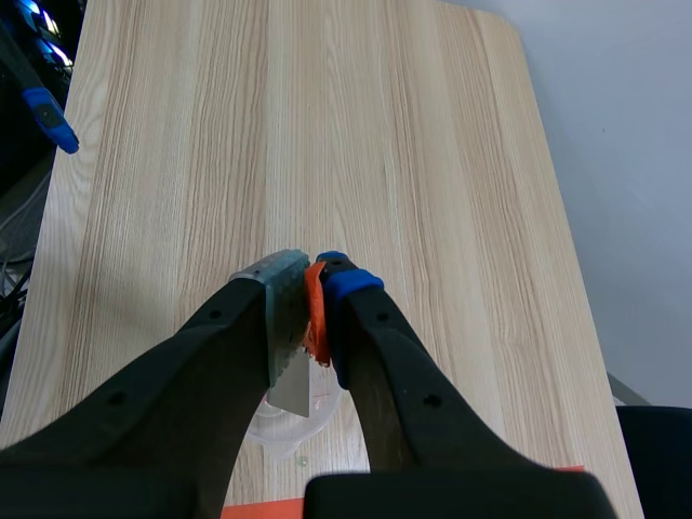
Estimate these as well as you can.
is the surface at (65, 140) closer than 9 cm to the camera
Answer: no
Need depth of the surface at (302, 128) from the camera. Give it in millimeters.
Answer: 504
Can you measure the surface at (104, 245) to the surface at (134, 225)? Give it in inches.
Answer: 1.3
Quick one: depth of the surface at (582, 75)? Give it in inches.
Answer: 27.5
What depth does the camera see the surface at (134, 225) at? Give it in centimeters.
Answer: 41.0
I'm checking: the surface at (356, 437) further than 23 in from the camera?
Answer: no
